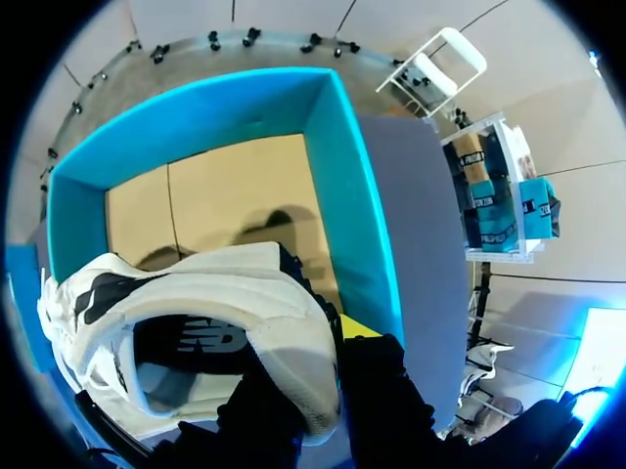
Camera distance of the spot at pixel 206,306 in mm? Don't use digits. seventy millimetres
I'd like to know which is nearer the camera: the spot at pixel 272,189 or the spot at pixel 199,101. the spot at pixel 199,101
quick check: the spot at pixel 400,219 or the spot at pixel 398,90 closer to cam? the spot at pixel 400,219
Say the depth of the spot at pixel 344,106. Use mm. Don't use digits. one hundred fifty-nine millimetres
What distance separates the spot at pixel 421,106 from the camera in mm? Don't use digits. one thousand two hundred fourteen millimetres
